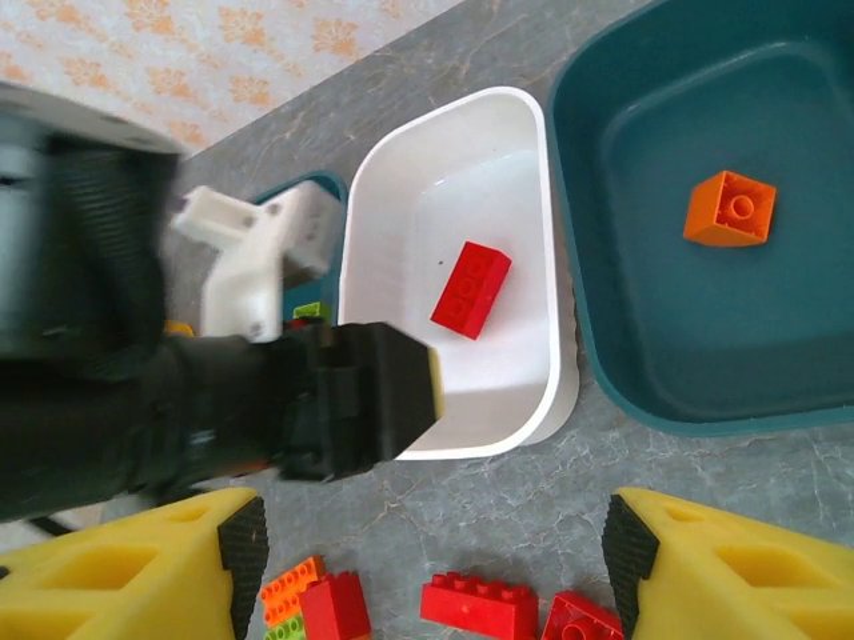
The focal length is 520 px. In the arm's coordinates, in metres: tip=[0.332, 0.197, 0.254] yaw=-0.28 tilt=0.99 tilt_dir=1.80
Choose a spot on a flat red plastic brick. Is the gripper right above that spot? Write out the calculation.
Flat red plastic brick: pixel (470, 288)
Going straight down, the gripper lands at: (701, 514)
Error right in the picture ≈ -0.119 m
Error up in the picture ≈ 0.149 m
Picture right, in the arm's axes = (cos(yaw), sin(yaw)) = (cos(-0.28), sin(-0.28)) = (0.961, -0.276)
Picture up, in the arm's axes = (-sin(yaw), cos(yaw)) = (0.276, 0.961)
Move = error right × picture right + error up × picture up = -0.119 × (0.961, -0.276) + 0.149 × (0.276, 0.961) = (-0.073, 0.176) m
New position = tip + move = (0.332, 0.197) + (-0.073, 0.176) = (0.259, 0.373) m
Distance to move = √((-0.073)² + 0.176²) = 0.191 m
Lined up (within 0.02 m)? 0.191 ≥ 0.02, so no
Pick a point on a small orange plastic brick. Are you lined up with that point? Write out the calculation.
Small orange plastic brick: pixel (729, 210)
Going straight down, the gripper lands at: (701, 514)
Error right in the picture ≈ 0.045 m
Error up in the picture ≈ 0.154 m
Picture right, in the arm's axes = (cos(yaw), sin(yaw)) = (cos(-0.28), sin(-0.28)) = (0.961, -0.276)
Picture up, in the arm's axes = (-sin(yaw), cos(yaw)) = (0.276, 0.961)
Move = error right × picture right + error up × picture up = 0.045 × (0.961, -0.276) + 0.154 × (0.276, 0.961) = (0.086, 0.136) m
New position = tip + move = (0.332, 0.197) + (0.086, 0.136) = (0.418, 0.333) m
Distance to move = √(0.086² + 0.136²) = 0.161 m
Lined up (within 0.02 m)? 0.161 ≥ 0.02, so no
